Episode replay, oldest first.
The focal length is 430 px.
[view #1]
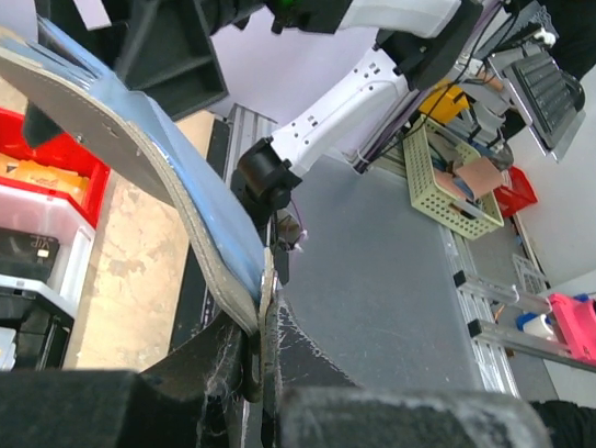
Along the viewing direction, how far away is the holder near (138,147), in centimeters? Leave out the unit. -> 10.8
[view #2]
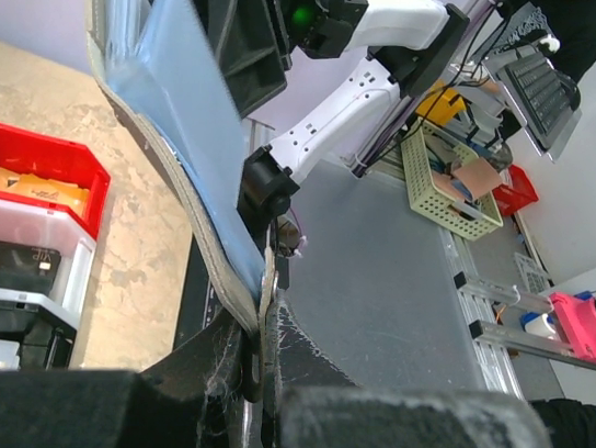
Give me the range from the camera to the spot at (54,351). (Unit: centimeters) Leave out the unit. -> 42.1
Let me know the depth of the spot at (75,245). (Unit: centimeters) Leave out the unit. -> 51.3
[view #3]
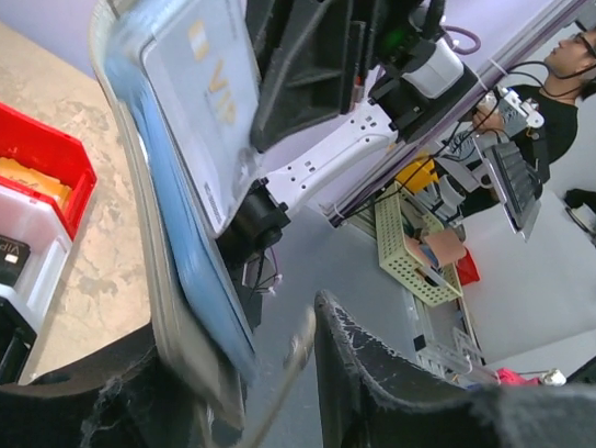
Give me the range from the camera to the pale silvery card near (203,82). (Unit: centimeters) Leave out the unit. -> 14.3
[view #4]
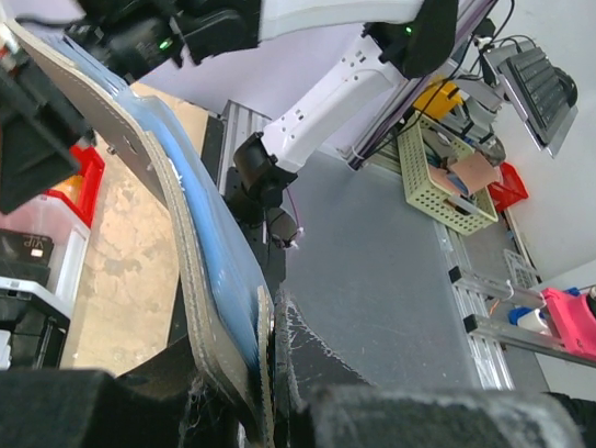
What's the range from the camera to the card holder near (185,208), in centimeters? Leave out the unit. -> 9.3
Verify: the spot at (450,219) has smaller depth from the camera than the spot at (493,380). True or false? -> False.
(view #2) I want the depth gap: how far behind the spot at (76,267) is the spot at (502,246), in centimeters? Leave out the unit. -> 231.9
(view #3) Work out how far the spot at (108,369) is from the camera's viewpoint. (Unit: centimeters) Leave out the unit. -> 7.7
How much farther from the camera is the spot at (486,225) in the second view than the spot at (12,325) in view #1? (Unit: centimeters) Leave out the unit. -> 54.3
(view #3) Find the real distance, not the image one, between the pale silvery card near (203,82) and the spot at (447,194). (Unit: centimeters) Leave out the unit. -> 147.3
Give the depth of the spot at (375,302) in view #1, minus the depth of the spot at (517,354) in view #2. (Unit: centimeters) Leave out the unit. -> -14.3
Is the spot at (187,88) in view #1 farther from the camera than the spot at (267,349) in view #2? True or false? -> True.
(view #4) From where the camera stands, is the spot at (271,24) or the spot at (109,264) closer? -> spot at (271,24)
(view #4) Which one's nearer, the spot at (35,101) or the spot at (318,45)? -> spot at (35,101)
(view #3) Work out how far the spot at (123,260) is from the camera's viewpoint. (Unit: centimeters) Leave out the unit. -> 56.3
